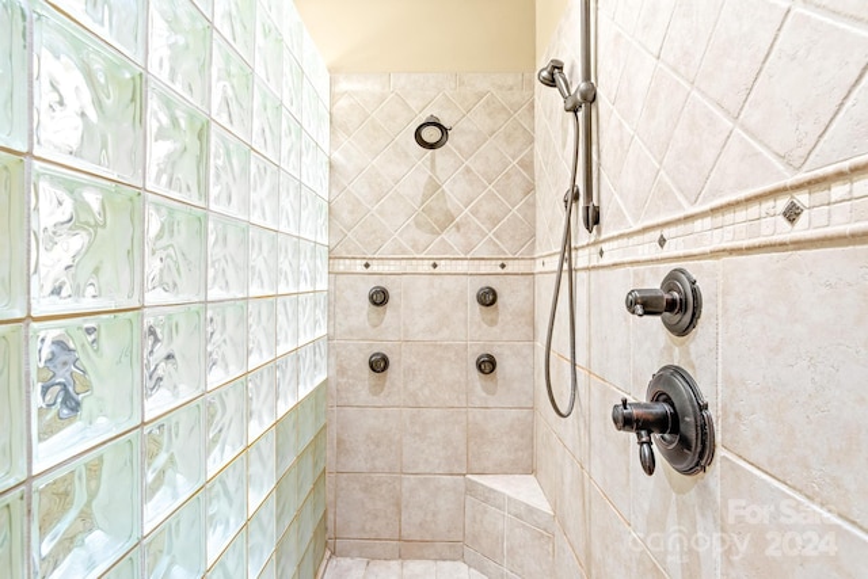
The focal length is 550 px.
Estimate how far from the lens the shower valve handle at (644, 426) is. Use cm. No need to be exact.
Approximately 91 cm.

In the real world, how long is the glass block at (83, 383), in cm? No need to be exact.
I'd say 22 cm.

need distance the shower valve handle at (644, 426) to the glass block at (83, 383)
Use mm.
About 837 mm.

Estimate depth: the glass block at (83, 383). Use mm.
I'd say 731 mm.

